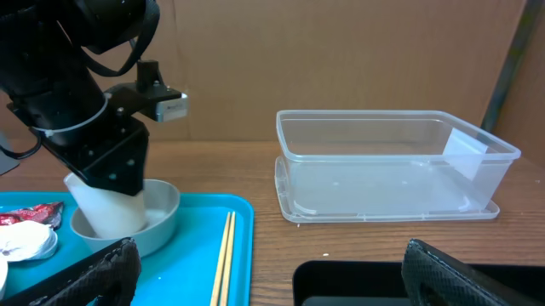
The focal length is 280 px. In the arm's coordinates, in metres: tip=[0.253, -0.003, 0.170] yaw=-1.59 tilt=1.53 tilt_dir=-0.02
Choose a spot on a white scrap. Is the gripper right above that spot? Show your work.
White scrap: at (24, 240)
Going straight down, the gripper lands: below the picture
Gap right in the picture: about -0.270 m
Gap up in the picture: about 0.156 m
Picture right, in the arm's axes = (cos(yaw), sin(yaw)) = (cos(-1.59), sin(-1.59)) = (-0.019, -1.000)
Picture up, in the arm's axes = (-sin(yaw), cos(yaw)) = (1.000, -0.019)
Move = gap right * picture right + gap up * picture up = -0.270 * (-0.019, -1.000) + 0.156 * (1.000, -0.019) = (0.161, 0.267) m
Target = tip + move = (0.253, -0.003) + (0.161, 0.267) = (0.414, 0.264) m
Distance to move = sqrt(0.161^2 + 0.267^2) = 0.312 m
Lined up (within 0.02 m)? 0.312 >= 0.02, so no
